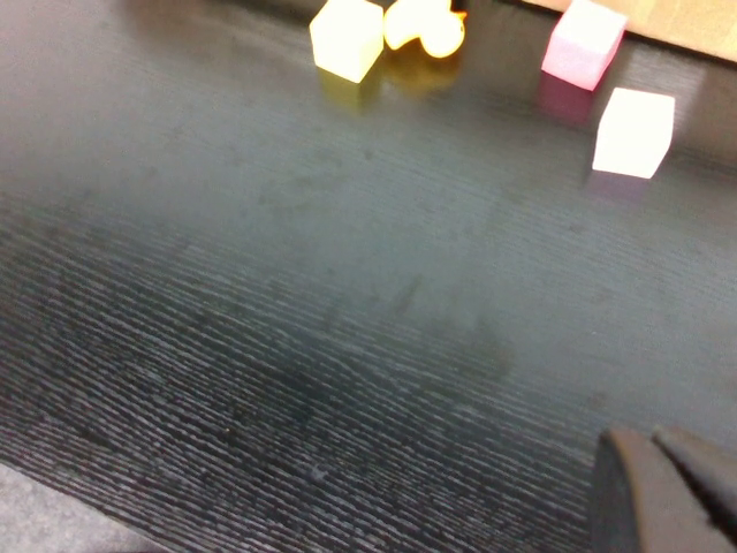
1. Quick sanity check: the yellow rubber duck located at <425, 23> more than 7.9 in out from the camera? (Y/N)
Y
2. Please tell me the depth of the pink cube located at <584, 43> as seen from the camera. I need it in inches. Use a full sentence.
The camera sees the pink cube located at <584, 43> at a depth of 18.2 in.
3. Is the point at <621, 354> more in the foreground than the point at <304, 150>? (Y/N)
Y
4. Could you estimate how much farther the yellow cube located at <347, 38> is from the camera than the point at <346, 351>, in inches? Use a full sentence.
The camera's distance to the yellow cube located at <347, 38> is greater than its distance to the point at <346, 351> by 2.5 in.
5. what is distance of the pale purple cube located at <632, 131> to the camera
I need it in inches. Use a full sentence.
The distance from the camera to the pale purple cube located at <632, 131> is 16.8 in.
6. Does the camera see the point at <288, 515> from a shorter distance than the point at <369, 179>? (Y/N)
Y
